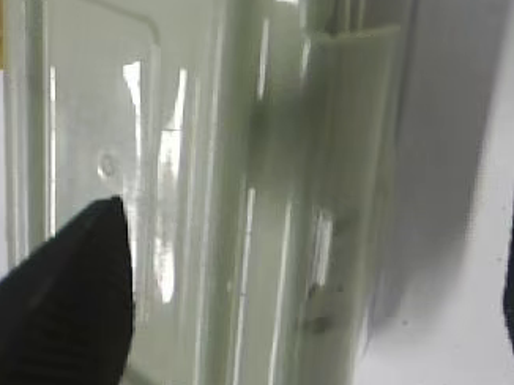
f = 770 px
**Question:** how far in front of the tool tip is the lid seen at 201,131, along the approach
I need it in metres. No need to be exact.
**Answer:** 0.03

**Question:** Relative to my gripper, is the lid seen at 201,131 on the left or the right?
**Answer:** left

